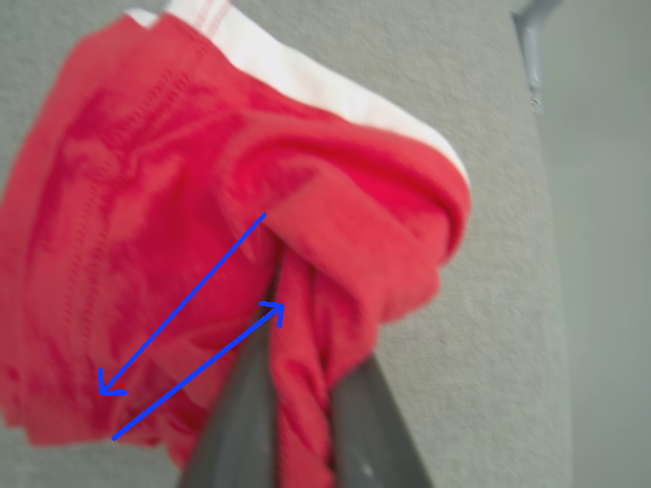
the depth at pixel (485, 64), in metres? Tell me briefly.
Around 0.215 metres.

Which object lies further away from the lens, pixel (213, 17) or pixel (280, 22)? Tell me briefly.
Pixel (280, 22) lies farther out.

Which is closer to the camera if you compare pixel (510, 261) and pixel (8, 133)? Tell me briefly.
It looks like pixel (8, 133) is nearer.

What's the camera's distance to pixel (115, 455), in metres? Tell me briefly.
Its depth is about 0.116 metres.

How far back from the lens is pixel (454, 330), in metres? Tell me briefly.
Around 0.169 metres.

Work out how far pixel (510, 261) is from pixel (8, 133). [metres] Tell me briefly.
I get 0.244 metres.

